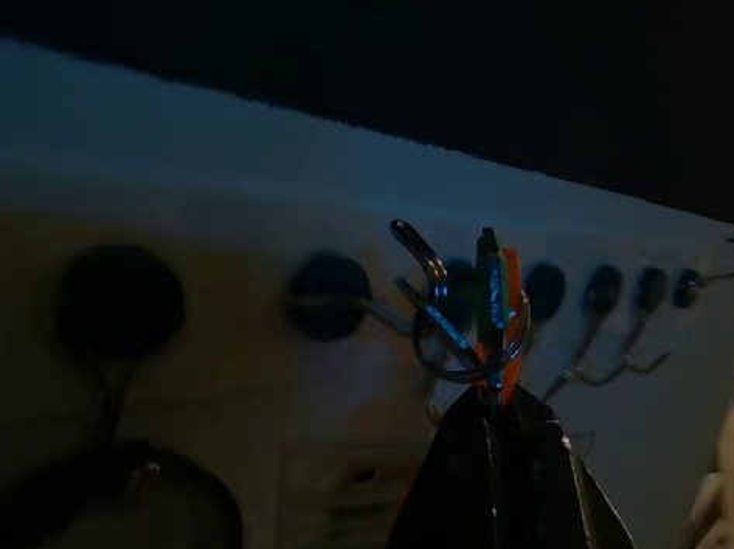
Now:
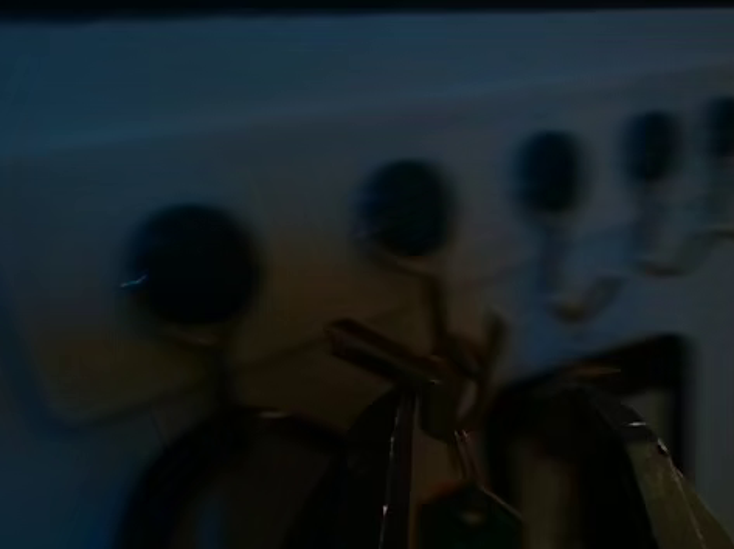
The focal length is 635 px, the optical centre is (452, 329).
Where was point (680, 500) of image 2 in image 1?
on the gripper
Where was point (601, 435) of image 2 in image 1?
on the gripper
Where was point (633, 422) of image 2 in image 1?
on the gripper
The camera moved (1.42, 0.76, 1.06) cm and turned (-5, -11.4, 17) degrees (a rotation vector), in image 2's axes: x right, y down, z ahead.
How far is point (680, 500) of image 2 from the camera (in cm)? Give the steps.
Same point in image 1: it moves with the camera, so can't triangulate
Estimated depth ~ 7.8 cm
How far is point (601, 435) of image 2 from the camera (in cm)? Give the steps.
Same point in image 1: it moves with the camera, so can't triangulate
Estimated depth ~ 9.2 cm
